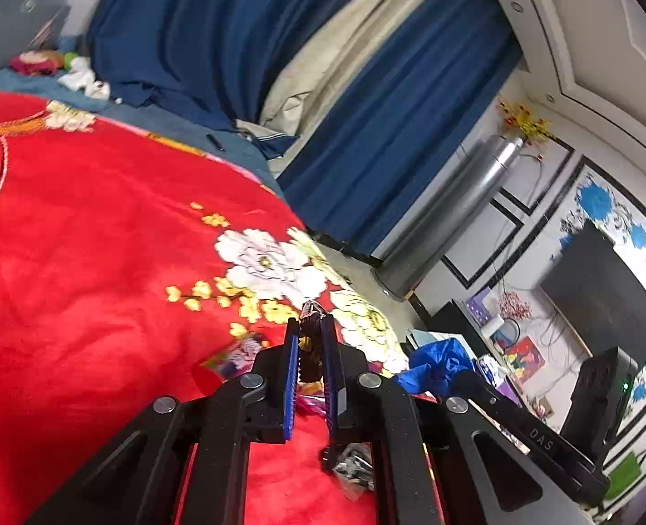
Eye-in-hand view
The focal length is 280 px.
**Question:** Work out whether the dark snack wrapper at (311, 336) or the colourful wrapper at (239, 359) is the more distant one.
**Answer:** the colourful wrapper

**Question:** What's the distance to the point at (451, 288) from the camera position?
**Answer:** ~2.42 m

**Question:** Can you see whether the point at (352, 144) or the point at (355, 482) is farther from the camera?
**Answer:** the point at (352, 144)

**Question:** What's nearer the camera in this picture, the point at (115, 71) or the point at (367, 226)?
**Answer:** the point at (115, 71)

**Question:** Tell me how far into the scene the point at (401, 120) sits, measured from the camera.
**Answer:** ~1.77 m

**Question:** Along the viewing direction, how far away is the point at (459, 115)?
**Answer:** ~1.86 m

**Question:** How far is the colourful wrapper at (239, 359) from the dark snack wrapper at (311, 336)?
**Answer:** ~0.11 m

